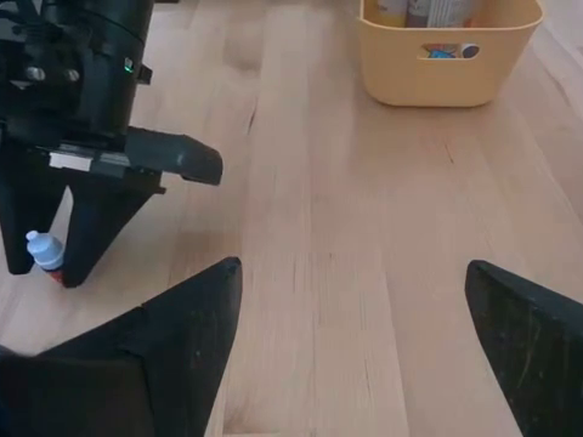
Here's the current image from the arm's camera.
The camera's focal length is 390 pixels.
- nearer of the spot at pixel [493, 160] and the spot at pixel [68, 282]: spot at pixel [68, 282]
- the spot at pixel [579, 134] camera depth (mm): 307
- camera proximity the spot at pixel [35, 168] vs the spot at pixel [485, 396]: spot at pixel [485, 396]
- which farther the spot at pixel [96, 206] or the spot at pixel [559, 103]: spot at pixel [559, 103]
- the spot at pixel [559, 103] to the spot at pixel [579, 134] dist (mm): 41
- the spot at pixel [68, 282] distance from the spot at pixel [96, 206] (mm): 50
